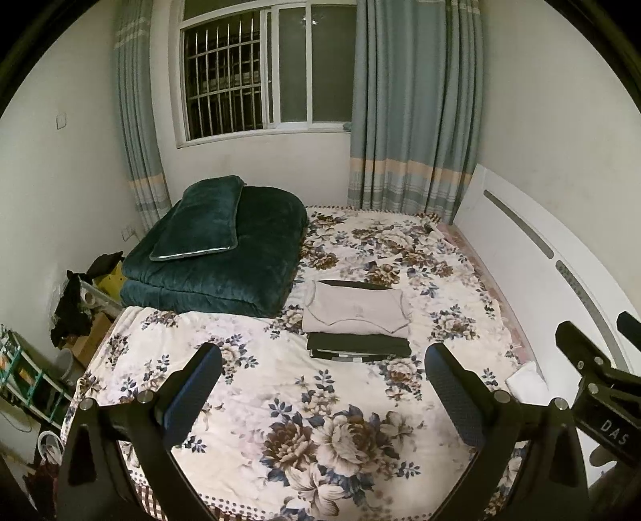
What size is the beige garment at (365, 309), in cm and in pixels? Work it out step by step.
True size ≈ 31.1 cm
Endpoints: (304, 306), (409, 312)
Size in the image = √((409 − 304)² + (312 − 306)²) = 105 px
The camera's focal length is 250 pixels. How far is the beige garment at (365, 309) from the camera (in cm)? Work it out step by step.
Distance = focal length × true size / size in the image = 250 × 31.1 / 105 = 74.0 cm
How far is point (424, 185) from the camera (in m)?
1.50
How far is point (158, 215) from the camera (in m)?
1.70
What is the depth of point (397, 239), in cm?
124.1
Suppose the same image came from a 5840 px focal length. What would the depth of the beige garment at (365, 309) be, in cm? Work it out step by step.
Distance = focal length × true size / size in the image = 5840 × 31.1 / 105 = 1729.8 cm
